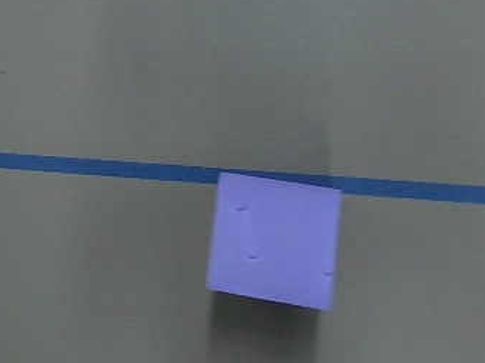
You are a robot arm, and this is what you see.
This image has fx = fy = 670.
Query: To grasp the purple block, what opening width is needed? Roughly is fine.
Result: About 62 mm
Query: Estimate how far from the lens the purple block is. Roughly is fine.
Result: About 336 mm
